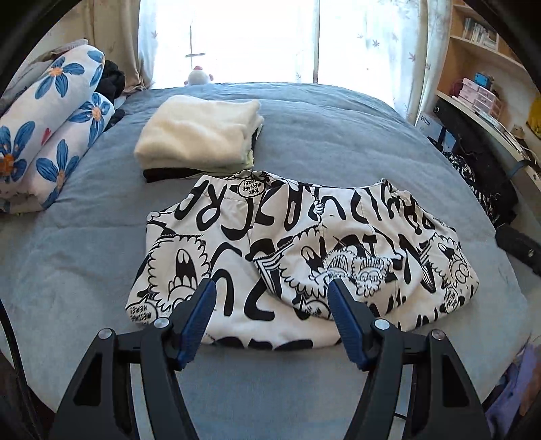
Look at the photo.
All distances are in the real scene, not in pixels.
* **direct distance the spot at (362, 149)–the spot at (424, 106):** 38.8 inches
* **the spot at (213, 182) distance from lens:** 14.9 inches
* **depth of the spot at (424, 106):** 35.3 inches
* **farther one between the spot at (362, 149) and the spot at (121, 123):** The spot at (121, 123)
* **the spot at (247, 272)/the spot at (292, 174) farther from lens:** The spot at (292, 174)
